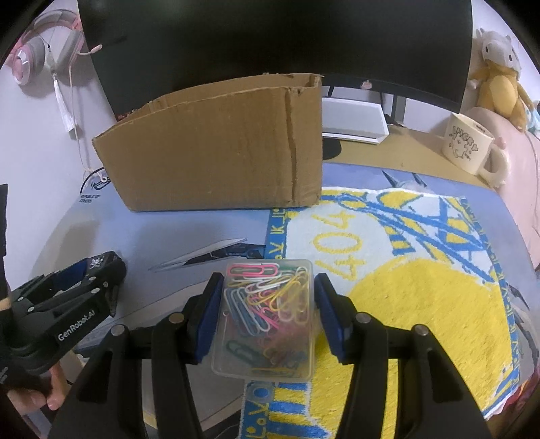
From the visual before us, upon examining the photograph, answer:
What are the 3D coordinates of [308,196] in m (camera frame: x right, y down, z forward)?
(0.033, -0.024, 0.172)

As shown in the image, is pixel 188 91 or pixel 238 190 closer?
pixel 238 190

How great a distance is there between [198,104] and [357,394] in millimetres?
165

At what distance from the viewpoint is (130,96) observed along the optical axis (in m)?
0.253

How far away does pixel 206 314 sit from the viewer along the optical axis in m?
0.081

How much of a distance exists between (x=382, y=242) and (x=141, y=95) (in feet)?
1.316

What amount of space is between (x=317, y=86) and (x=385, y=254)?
0.445 feet

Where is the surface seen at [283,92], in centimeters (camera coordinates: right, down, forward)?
(0.9, -8.0, 10.7)

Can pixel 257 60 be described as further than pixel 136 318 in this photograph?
Yes

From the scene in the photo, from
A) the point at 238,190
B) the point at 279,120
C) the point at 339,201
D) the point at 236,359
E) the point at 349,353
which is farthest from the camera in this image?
the point at 339,201

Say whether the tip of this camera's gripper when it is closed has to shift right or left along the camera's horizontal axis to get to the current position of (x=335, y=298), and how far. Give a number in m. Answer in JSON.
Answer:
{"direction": "right", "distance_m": 0.030}

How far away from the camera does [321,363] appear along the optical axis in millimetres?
104

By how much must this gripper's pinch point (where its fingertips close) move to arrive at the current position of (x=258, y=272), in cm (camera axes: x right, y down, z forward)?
(-0.7, -1.0, -1.6)

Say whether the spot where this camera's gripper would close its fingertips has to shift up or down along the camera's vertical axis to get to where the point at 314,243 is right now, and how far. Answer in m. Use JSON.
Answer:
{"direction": "up", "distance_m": 0.022}

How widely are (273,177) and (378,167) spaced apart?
6.30 inches

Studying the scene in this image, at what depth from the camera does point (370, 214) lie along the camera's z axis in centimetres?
17.9

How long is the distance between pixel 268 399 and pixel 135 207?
230mm

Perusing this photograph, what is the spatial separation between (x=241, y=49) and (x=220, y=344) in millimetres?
306

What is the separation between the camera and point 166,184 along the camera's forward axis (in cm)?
17.5

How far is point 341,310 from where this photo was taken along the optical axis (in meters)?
0.080

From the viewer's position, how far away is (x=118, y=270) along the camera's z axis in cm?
15.0

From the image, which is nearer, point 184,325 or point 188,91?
point 184,325

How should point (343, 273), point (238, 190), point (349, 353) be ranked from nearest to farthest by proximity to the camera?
point (349, 353) → point (343, 273) → point (238, 190)

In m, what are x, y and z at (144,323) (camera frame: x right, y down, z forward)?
(-0.098, 0.078, 0.130)

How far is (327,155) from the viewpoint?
25.7cm

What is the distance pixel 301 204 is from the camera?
7.03 inches

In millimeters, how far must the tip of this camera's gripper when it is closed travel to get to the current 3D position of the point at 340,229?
80
